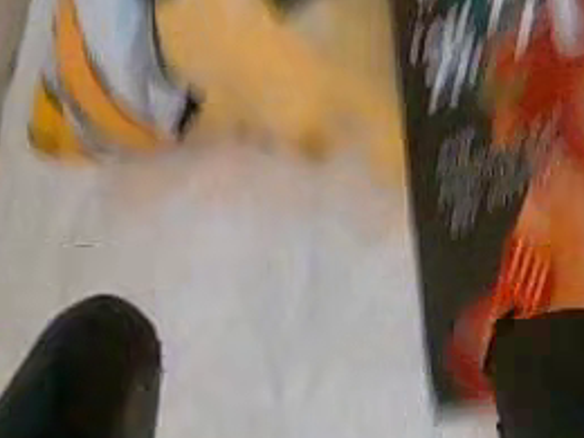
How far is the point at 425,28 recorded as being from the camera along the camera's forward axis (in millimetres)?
183

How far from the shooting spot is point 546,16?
153 millimetres

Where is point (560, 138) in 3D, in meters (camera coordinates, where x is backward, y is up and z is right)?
(-0.146, 0.012, 0.042)

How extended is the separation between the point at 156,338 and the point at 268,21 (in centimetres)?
15.4

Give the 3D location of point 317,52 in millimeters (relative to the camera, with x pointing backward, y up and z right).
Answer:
(-225, 40, 6)

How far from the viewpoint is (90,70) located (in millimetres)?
357

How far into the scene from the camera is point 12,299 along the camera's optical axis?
29.01 inches

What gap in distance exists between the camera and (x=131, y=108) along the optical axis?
1.140 ft

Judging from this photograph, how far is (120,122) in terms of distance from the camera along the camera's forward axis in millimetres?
360

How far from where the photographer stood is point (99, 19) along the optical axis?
0.340m

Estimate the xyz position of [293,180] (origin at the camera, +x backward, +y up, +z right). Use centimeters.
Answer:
(-28.6, 1.1, 0.0)

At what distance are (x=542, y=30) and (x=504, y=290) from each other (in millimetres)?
44

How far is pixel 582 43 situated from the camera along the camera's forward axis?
0.473ft

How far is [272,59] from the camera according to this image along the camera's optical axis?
24.5cm
